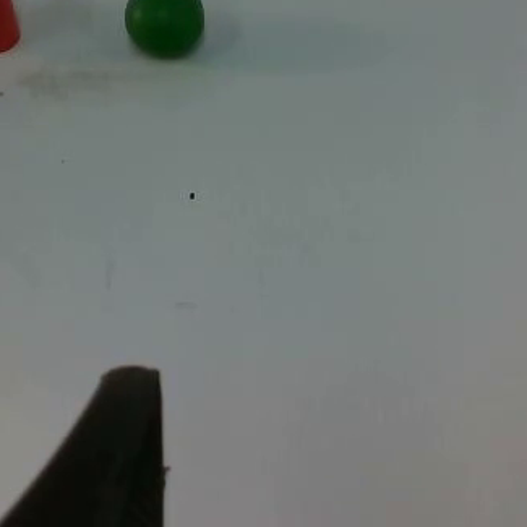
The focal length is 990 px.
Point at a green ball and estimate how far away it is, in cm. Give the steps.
Position in the image: (162, 12)
Edges: (125, 18), (203, 18)
Size in the image = 203 - 125 = 78 px
Physical size ~ 4.3 cm
Depth = focal length * physical size / size in the image = 990 * 4.3 / 78 = 54.6 cm
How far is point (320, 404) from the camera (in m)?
0.421
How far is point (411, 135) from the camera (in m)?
0.517
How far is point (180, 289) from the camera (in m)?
0.462
